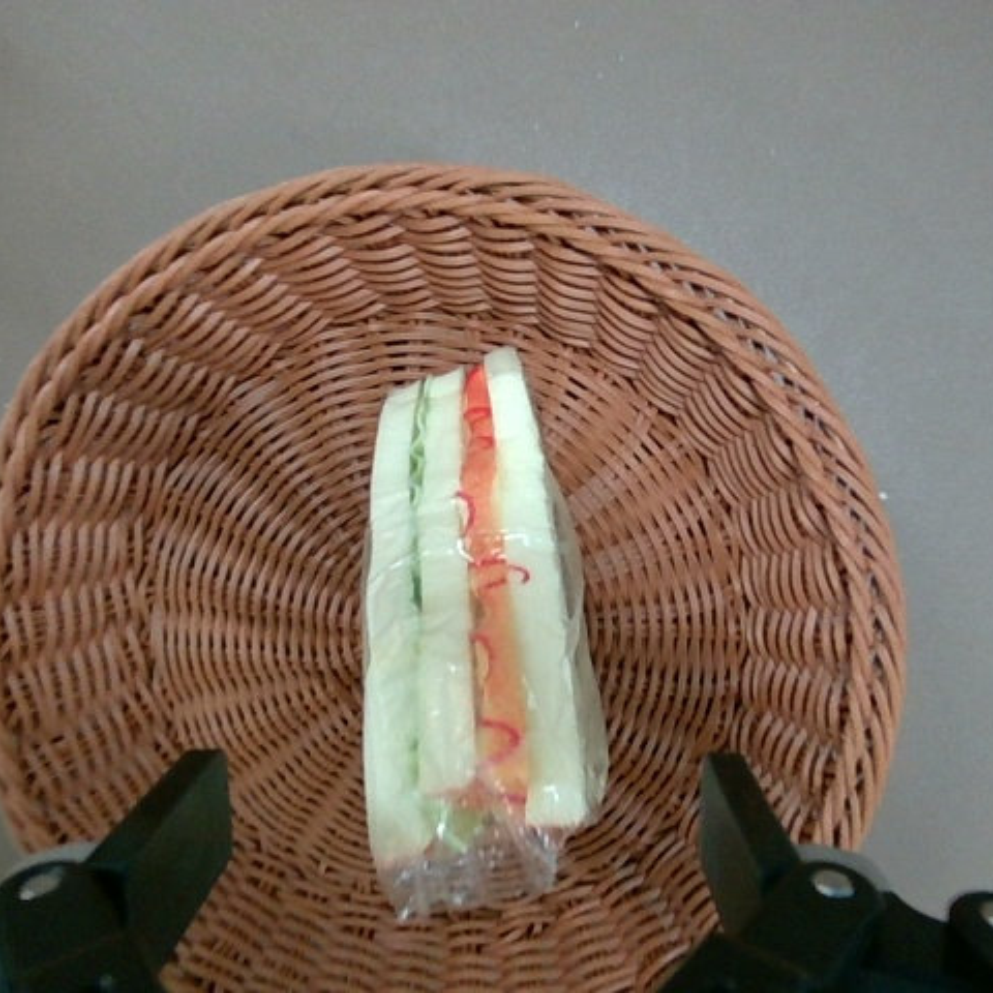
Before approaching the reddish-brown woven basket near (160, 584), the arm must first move 12 centimeters left and 0 centimeters up.
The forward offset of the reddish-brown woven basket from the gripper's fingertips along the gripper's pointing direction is 13 centimeters.
